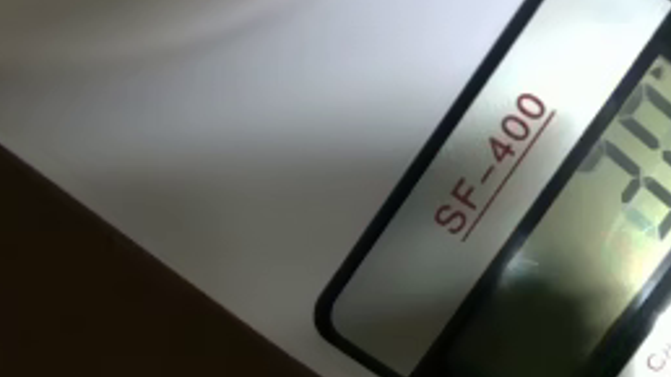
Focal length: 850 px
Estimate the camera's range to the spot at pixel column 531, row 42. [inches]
The camera is 4.5 in from the spot at pixel column 531, row 42.
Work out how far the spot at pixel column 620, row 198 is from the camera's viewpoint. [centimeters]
Somewhere near 11.7 cm.
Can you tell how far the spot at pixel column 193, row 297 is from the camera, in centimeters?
Depth: 14.8 cm.
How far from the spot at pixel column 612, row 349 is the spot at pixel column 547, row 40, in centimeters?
4.5 cm
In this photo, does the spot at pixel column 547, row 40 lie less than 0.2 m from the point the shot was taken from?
yes
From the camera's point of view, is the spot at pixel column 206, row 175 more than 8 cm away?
yes
